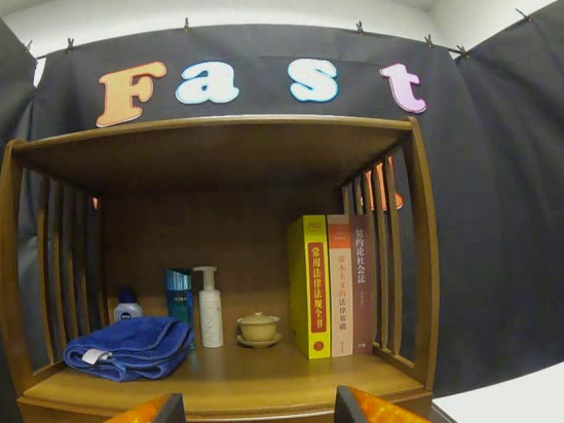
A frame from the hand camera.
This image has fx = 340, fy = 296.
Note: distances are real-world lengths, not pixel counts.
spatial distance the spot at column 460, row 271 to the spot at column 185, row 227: 108.0 centimeters
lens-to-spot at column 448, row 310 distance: 116.9 centimeters
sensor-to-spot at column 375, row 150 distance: 53.1 centimeters
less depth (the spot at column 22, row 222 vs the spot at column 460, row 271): the spot at column 22, row 222
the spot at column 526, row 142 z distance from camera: 124.6 centimeters
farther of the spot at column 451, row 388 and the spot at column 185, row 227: the spot at column 451, row 388
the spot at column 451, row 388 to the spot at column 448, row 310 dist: 40.0 centimeters
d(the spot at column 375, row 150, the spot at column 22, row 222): 118.5 centimeters
